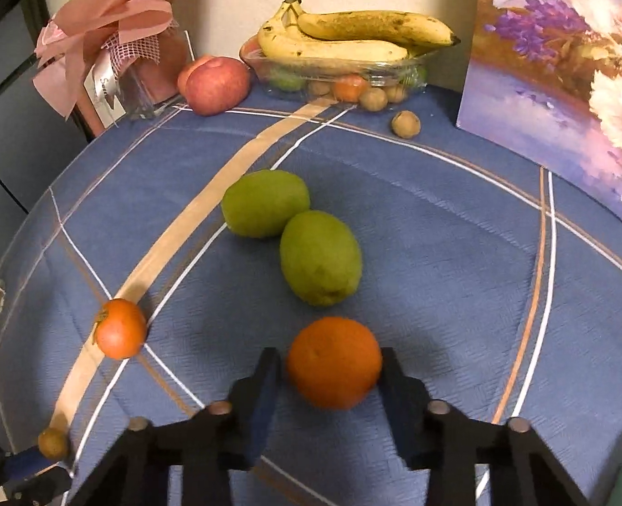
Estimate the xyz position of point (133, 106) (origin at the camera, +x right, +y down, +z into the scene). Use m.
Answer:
(-0.277, -0.236, 0.329)

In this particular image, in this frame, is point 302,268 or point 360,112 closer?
point 302,268

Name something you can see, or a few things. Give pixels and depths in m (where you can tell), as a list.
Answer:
- orange (334, 362): 0.095 m
- flower painting (578, 70)
- pink bouquet (113, 39)
- stem (102, 315): 0.125 m

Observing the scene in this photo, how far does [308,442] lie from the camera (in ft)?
0.340

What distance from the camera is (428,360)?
0.379 ft

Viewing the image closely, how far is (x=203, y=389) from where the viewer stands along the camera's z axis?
123 mm

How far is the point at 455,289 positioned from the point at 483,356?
39 millimetres

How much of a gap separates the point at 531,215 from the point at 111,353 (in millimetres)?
285

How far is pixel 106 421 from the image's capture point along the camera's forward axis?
0.377 ft

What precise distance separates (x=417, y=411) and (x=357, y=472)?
0.053 m

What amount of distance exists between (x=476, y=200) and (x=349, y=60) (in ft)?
0.548

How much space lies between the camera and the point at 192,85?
26.0 centimetres

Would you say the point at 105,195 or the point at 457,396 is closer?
the point at 457,396

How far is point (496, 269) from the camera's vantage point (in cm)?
13.4

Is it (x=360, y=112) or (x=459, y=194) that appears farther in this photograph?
(x=360, y=112)

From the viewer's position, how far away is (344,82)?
0.242 m

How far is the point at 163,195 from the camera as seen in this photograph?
0.707ft

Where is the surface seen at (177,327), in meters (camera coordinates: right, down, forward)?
(-0.078, 0.041, 0.145)
